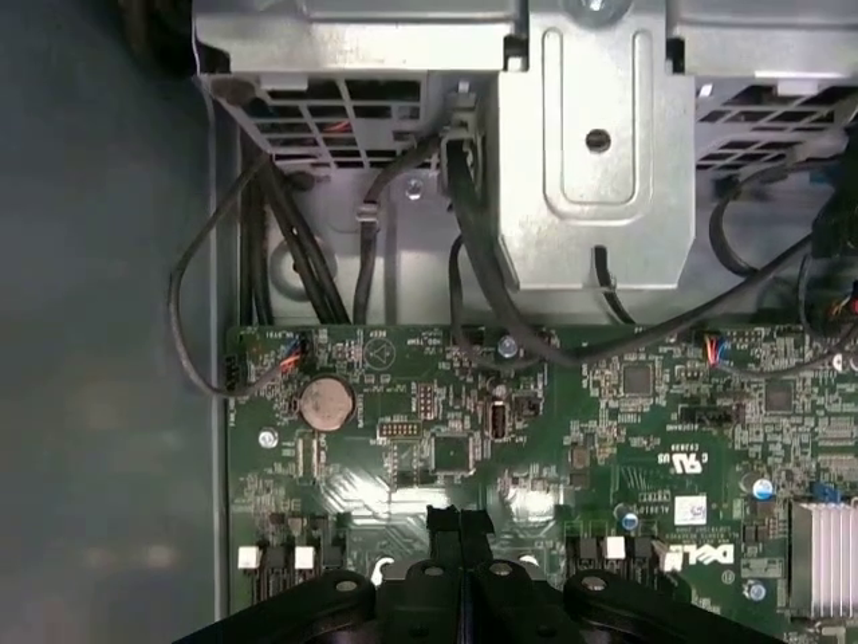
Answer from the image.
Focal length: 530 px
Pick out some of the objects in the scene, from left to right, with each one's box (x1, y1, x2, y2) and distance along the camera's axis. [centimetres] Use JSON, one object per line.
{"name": "green circuit board", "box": [228, 326, 858, 643], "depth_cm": 21.1}
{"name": "black cable", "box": [237, 182, 255, 326], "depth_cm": 22.2}
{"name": "black cable", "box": [244, 181, 275, 326], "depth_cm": 22.3}
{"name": "black cable", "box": [261, 162, 350, 325], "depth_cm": 21.7}
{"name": "black cable", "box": [353, 136, 441, 325], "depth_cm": 17.9}
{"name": "silver metal bracket", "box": [355, 203, 379, 227], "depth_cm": 22.1}
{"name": "black cable", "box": [448, 142, 811, 368], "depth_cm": 13.7}
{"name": "black cable", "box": [594, 246, 635, 325], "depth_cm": 12.9}
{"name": "black cable", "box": [709, 157, 841, 278], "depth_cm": 20.1}
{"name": "black cable", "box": [715, 323, 858, 380], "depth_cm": 20.7}
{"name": "silver heat sink", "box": [790, 503, 858, 619], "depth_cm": 20.6}
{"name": "black cable", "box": [796, 252, 829, 341], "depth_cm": 20.3}

